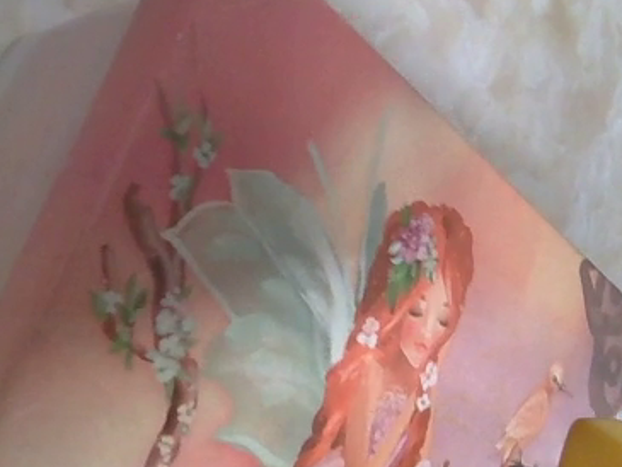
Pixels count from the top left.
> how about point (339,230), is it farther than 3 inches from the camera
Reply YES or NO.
YES
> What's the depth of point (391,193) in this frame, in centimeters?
~12.8 centimeters
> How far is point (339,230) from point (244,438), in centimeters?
~3.9 centimeters
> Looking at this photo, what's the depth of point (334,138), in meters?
~0.116 meters
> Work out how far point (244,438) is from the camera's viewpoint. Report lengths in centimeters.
~10.9 centimeters
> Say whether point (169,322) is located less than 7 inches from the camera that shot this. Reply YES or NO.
YES
